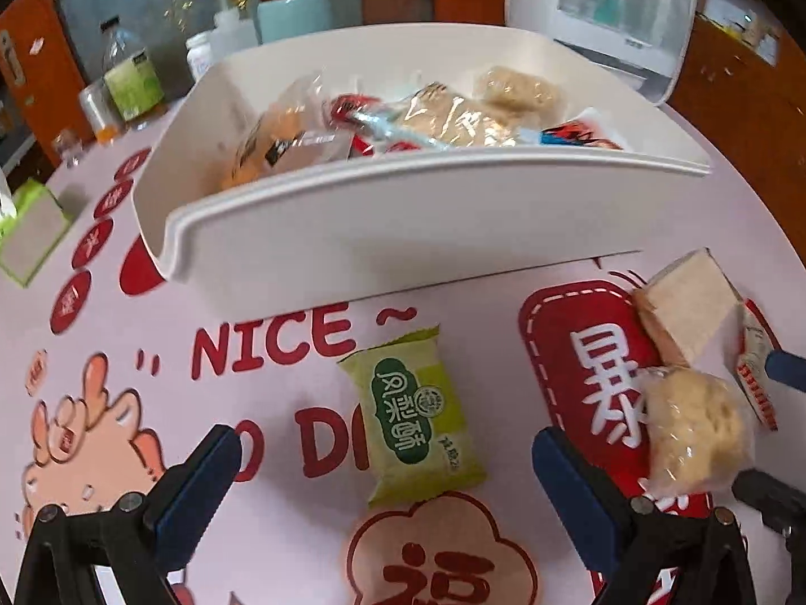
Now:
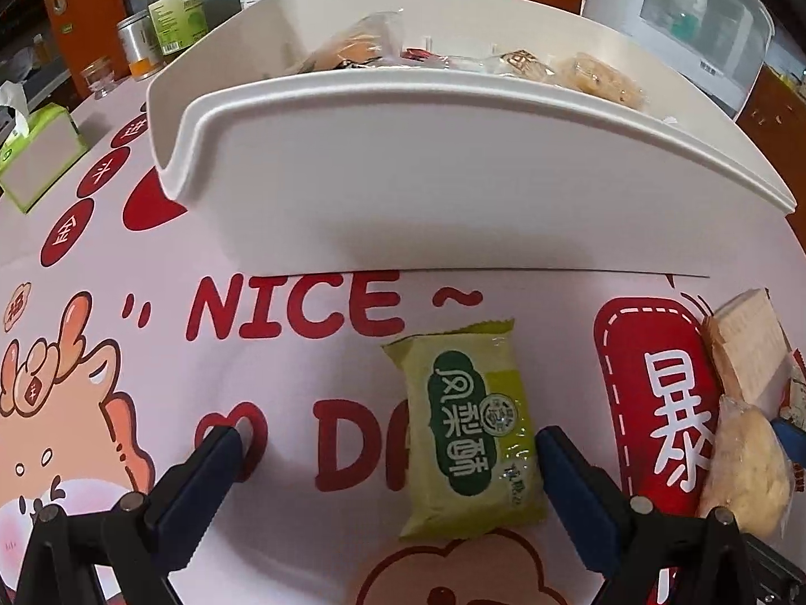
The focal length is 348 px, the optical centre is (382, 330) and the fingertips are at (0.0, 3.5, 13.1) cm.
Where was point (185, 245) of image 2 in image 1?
[176, 305]
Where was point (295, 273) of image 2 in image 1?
[268, 317]
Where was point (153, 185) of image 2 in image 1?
[141, 254]
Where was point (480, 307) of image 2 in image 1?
[414, 319]
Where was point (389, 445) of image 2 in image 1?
[353, 436]
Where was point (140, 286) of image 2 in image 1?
[146, 343]
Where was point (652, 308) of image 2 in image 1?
[577, 292]
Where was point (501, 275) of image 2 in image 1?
[433, 290]
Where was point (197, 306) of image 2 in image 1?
[196, 352]
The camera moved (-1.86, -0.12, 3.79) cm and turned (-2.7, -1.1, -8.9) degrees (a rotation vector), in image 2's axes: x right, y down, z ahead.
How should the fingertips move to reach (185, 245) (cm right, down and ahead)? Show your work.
In image 1: (176, 305)
Lens distortion: too large to triangulate
Estimated depth: about 15.3 cm
Right of the camera: about -10.1 cm
Down from the camera: about -4.3 cm
Offset = (right, down, depth) - fingertips = (-10.1, -4.3, 15.3) - (0.0, 3.5, 13.1) = (-10.1, -7.8, 2.2) cm
Would closing now pinch that exact spot? no
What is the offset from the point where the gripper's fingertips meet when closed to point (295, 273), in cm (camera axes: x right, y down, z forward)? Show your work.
In image 1: (268, 317)
Lens distortion: too large to triangulate
Estimated depth: about 13.8 cm
Right of the camera: about -3.6 cm
Down from the camera: about -2.3 cm
Offset = (right, down, depth) - fingertips = (-3.6, -2.3, 13.8) - (0.0, 3.5, 13.1) = (-3.6, -5.8, 0.7) cm
Would closing now pinch that exact spot? no
